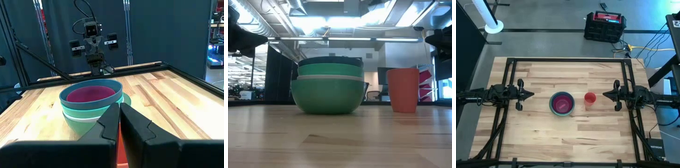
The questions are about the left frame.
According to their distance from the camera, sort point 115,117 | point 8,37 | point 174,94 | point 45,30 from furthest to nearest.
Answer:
point 45,30, point 8,37, point 174,94, point 115,117

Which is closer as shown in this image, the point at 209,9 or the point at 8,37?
the point at 8,37

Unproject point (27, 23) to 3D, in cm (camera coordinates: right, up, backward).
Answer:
(-83.9, 59.8, -145.9)

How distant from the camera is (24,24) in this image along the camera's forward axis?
145.6 centimetres

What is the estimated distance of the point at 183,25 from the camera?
1.614m

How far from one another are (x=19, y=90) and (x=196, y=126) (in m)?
0.755

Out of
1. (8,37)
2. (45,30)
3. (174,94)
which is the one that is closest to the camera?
(174,94)

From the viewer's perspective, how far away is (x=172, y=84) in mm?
606

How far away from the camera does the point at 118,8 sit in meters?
1.494

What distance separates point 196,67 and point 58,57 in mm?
1562

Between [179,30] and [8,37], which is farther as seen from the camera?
[179,30]

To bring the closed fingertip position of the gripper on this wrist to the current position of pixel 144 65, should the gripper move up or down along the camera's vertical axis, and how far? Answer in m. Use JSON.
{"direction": "up", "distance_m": 0.128}

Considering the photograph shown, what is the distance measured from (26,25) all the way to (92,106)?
155.2cm

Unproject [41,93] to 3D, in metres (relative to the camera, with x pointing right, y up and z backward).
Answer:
(-0.318, -0.041, -0.672)

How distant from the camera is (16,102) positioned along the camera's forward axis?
601 mm

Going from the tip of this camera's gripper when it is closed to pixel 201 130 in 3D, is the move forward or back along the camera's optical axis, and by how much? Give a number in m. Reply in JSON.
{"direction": "forward", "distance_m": 0.238}

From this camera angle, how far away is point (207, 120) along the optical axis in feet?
1.237

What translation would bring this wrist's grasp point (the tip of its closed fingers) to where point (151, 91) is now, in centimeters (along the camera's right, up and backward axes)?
(13.9, -1.0, -45.7)

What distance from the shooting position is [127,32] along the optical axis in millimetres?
1580

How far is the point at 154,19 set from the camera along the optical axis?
5.139 feet

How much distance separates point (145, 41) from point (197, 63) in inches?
26.34

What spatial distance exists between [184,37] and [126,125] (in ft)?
5.984

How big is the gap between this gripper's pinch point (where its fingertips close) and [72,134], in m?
0.312

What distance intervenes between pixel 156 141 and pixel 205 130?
0.357 metres

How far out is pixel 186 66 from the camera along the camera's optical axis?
1772 millimetres

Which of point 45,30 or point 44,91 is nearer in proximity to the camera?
point 44,91

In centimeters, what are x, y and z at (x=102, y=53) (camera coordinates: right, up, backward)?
(-4.6, 14.6, -71.9)
